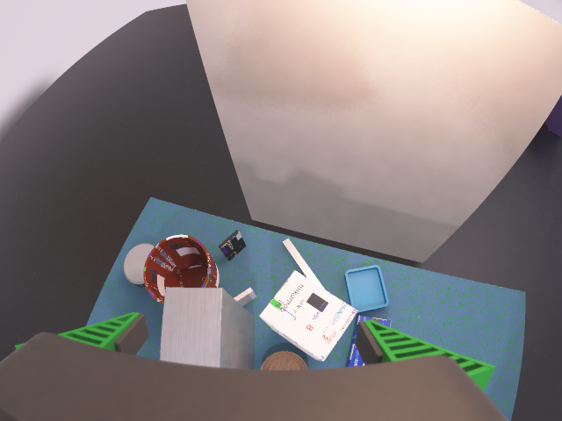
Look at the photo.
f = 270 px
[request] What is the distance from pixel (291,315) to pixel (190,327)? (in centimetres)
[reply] 11
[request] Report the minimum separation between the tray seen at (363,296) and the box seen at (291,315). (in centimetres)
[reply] 3
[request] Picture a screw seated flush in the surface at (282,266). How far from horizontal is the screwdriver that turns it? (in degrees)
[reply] 90
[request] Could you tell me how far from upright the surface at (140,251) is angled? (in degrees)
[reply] 90
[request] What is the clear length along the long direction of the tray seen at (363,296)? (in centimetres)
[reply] 7
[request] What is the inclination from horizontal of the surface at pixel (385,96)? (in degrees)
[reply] 90
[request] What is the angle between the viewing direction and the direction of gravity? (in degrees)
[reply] 31
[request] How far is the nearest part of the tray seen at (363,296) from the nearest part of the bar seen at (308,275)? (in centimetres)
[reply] 4
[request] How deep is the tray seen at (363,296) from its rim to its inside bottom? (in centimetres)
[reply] 1
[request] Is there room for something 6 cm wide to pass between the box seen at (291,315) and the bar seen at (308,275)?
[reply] No
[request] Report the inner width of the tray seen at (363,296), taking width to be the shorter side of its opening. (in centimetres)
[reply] 6
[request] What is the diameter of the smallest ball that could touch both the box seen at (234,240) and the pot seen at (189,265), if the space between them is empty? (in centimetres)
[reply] 2
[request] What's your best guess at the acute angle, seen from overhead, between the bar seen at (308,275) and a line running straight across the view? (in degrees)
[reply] 59
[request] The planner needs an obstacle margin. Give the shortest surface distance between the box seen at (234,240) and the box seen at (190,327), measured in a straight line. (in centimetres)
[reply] 10
